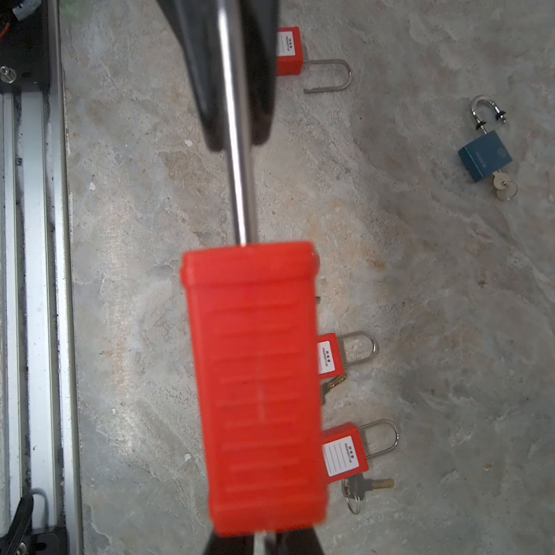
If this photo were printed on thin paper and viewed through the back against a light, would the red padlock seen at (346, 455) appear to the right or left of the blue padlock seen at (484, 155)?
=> right
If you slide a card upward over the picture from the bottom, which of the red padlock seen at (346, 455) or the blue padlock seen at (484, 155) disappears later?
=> the blue padlock
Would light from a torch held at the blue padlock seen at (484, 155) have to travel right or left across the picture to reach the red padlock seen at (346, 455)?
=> left
